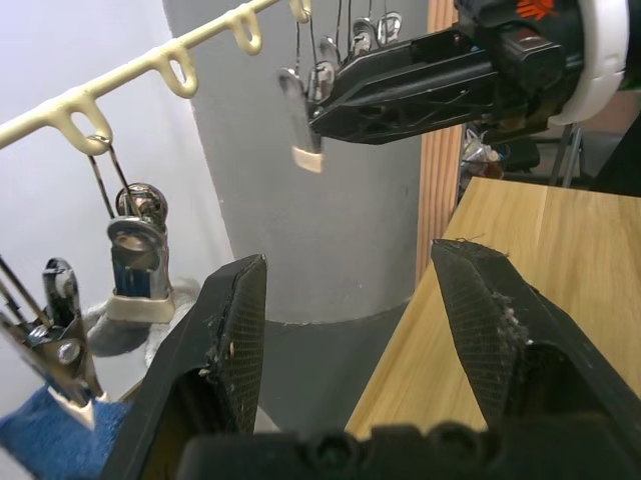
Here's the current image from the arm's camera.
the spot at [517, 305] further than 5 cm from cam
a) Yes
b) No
a
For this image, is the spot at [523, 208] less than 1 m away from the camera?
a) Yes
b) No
a
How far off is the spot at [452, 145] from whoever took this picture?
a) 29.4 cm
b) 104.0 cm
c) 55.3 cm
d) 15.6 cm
c
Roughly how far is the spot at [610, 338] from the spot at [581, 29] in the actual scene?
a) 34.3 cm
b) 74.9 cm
a
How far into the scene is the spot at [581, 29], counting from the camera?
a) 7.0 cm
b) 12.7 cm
b
